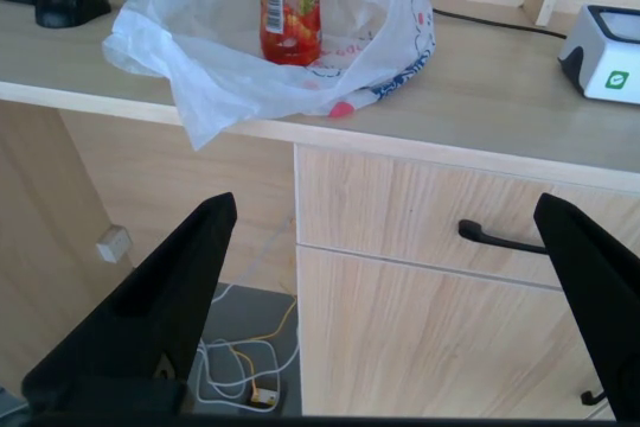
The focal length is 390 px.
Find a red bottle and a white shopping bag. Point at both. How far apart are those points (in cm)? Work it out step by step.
Red bottle: pixel (292, 27), depth ~ 37.7 cm
White shopping bag: pixel (218, 71), depth ~ 26.3 cm
Difference across the image ~ 9.1 cm
Depth difference = 37.7 - 26.3 = 11.4 cm
Straight-line distance = sqrt(difference across the image**2 + depth difference**2) = sqrt(9.1**2 + 11.4**2) = 14.6 cm
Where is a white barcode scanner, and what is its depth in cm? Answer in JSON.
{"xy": [632, 53], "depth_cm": 37.7}
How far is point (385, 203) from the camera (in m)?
0.360
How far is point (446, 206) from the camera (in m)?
0.353
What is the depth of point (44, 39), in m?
0.422
